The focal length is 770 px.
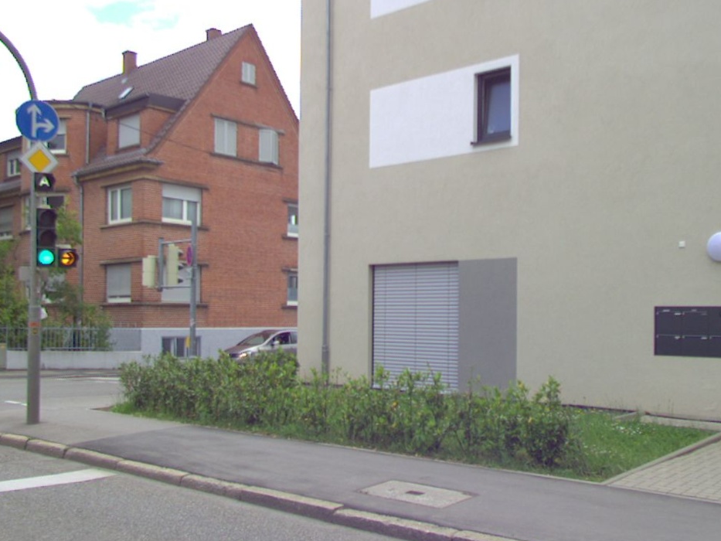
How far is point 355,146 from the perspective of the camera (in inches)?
603

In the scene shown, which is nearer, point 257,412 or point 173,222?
point 257,412

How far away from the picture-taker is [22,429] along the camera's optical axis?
10037mm

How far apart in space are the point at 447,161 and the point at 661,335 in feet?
15.7

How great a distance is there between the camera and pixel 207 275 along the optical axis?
29.4 m

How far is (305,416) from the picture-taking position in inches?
420

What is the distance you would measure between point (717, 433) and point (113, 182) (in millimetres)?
24266

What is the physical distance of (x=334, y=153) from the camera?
15684mm

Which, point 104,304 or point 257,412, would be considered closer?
point 257,412

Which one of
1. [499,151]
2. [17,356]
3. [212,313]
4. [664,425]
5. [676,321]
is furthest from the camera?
[212,313]

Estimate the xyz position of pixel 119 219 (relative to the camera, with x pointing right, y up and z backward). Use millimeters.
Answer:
(-8997, 1866, -28760)

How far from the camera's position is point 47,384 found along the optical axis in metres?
18.9

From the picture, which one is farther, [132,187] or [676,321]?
[132,187]

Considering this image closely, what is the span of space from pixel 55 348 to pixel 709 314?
2033cm

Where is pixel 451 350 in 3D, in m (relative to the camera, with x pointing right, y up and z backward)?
(1.63, -1.40, -13.77)

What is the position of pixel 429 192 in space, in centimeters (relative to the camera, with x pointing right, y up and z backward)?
(124, 138, -1413)

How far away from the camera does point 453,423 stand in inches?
384

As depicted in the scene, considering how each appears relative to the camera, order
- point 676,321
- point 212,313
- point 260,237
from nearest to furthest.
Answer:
point 676,321
point 212,313
point 260,237

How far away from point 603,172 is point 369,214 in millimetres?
4746

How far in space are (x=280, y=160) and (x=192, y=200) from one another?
4823 mm

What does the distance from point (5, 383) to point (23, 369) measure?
5.01 m

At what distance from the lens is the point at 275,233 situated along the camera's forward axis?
3214 cm

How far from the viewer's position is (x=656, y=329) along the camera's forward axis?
1128 centimetres
